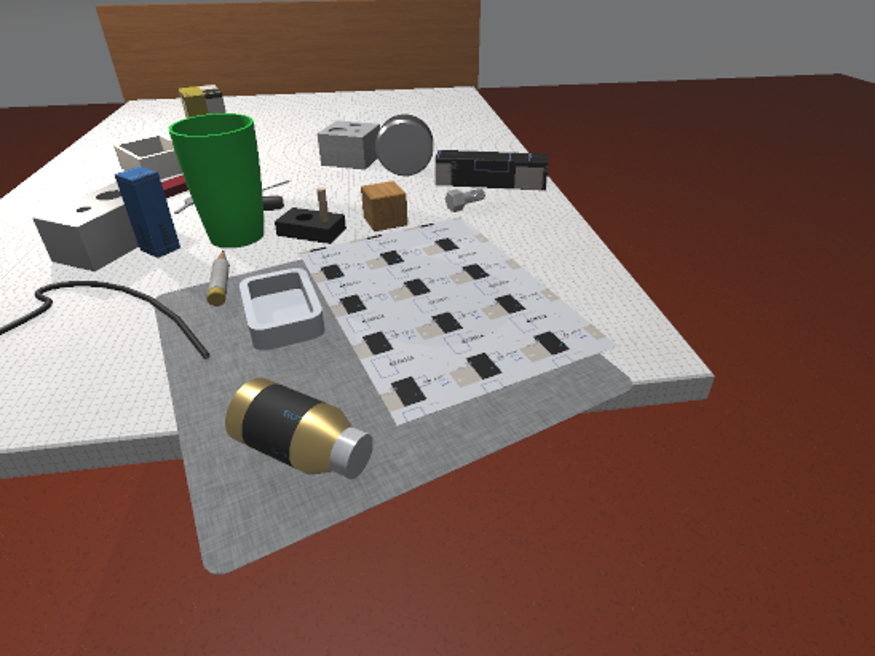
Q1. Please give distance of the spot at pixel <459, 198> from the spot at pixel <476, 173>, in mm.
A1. ~88 mm

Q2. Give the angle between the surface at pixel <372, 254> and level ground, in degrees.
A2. ~0 degrees

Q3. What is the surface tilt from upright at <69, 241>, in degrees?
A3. ~0 degrees

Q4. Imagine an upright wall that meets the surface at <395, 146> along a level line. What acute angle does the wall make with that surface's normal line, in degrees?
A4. ~90 degrees

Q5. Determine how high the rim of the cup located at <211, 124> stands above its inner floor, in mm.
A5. ~132 mm

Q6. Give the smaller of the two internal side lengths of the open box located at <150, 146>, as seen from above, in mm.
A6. ~65 mm

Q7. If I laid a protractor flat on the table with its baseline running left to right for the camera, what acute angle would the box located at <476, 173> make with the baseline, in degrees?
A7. ~8 degrees

